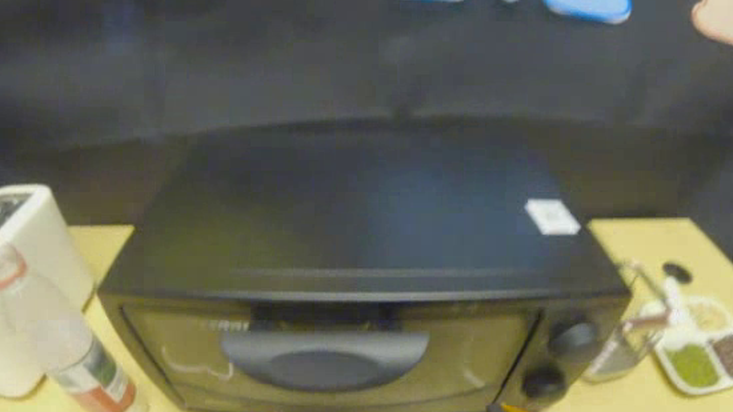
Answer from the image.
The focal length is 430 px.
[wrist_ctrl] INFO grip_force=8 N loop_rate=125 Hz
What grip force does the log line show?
The log line shows a grip force of 8 N.
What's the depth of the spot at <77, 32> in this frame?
From the viewpoint of this photo, the spot at <77, 32> is 0.408 meters away.
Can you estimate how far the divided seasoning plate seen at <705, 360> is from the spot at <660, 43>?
As the crow flies, the spot at <660, 43> to the divided seasoning plate seen at <705, 360> is 0.418 meters.
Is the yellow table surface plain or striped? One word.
Plain
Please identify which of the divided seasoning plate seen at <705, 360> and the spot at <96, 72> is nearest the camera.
In the comparison between the divided seasoning plate seen at <705, 360> and the spot at <96, 72>, the closer to the camera is the divided seasoning plate seen at <705, 360>.
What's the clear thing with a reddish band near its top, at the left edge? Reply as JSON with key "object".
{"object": "plastic bottle"}
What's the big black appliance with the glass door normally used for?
It's normally used for baking, toasting or heating food.
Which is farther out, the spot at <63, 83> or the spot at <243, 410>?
When the spot at <63, 83> and the spot at <243, 410> are compared by camera distance, the farther is the spot at <63, 83>.
